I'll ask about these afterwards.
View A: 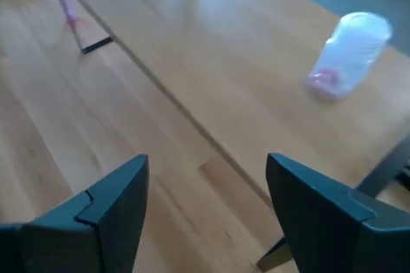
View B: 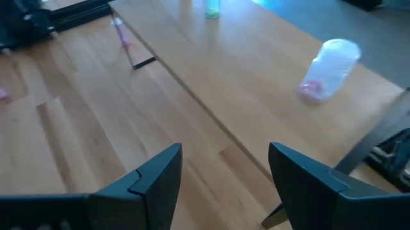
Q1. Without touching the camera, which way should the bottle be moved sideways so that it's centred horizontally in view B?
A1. left

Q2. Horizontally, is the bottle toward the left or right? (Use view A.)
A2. right

